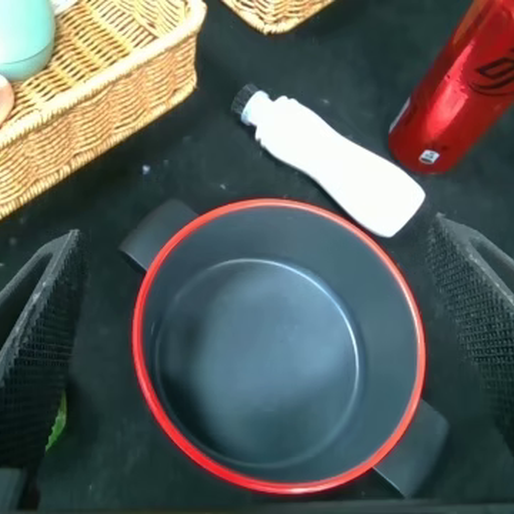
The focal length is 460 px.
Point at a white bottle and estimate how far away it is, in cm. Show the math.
Position in the image: (369, 186)
Opposite edges: (244, 89), (409, 219)
Span in the image = √((409 - 244)² + (219 - 89)²) = 210 px
Actual span ≈ 14.8 cm
Distance from the camera = focal length × actual span / span in the image = 460 × 14.8 / 210 = 32.4 cm
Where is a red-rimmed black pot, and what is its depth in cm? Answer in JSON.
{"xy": [280, 340], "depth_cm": 29.4}
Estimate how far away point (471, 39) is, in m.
0.261
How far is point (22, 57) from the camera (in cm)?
32.0
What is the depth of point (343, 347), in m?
0.295
